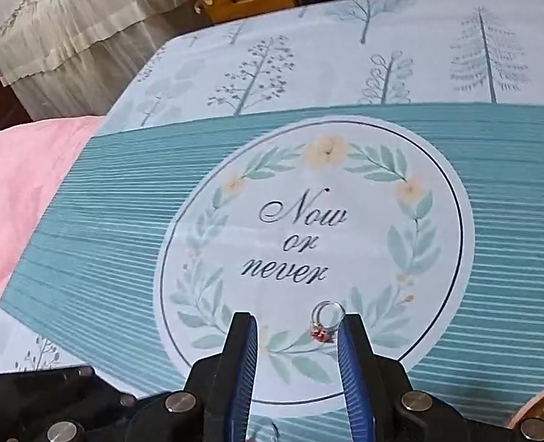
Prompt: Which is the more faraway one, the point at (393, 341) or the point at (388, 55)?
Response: The point at (388, 55)

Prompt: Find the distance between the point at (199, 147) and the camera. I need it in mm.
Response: ~335 mm

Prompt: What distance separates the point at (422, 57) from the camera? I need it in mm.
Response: ~288 mm

